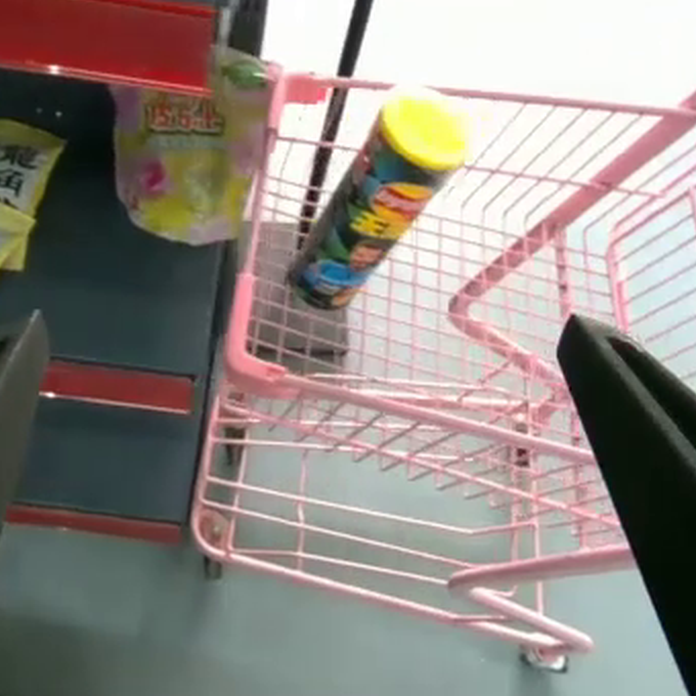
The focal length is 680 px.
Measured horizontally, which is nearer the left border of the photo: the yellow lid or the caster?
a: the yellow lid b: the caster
a
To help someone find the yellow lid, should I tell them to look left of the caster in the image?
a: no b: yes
b
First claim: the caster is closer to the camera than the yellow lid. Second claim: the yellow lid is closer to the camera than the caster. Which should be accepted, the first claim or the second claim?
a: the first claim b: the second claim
b
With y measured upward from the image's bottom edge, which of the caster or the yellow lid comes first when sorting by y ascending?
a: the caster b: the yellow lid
a
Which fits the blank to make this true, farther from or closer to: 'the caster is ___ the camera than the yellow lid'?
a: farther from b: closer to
a
